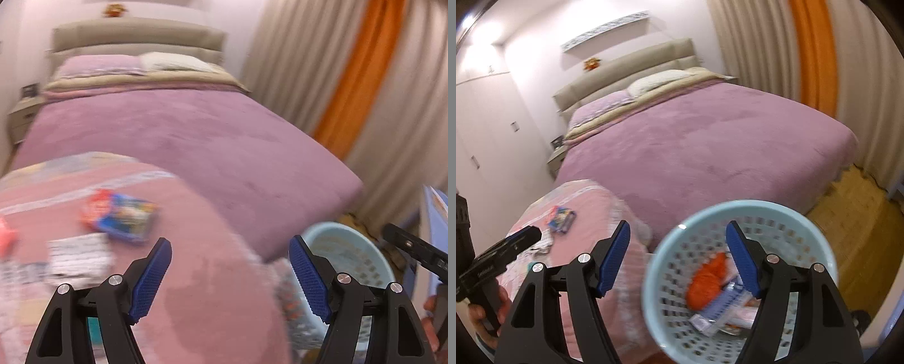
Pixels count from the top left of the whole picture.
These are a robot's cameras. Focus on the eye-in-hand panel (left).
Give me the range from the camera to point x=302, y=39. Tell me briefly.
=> 1574 mm.
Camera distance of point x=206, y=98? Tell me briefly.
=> Somewhere near 1379 mm.
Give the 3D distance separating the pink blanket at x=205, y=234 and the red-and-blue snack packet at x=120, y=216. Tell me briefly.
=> Close to 112 mm.
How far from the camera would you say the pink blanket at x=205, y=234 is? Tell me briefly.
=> The depth is 253 mm.
